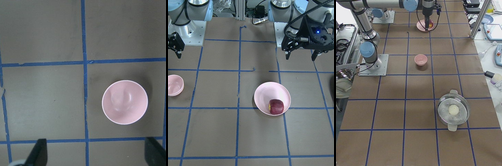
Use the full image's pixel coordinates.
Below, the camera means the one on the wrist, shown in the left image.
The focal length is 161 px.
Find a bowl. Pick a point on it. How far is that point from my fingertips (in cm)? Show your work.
Where the fingertips would meet: at (95, 141), depth ≈ 16.0 cm
Bowl: at (124, 102), depth ≈ 47.0 cm
Forward = object depth - fingertip depth = 47.0 - 16.0 = 31.0 cm
Right of the fingertips ≈ 11.0 cm
Down from the fingertips ≈ -0.4 cm
Distance = √(forward² + right² + down²) = √(31.0² + 11.0² + (-0.4)²) = 32.9 cm
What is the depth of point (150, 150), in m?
0.134
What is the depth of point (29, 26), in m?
0.439
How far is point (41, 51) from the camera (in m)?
0.450
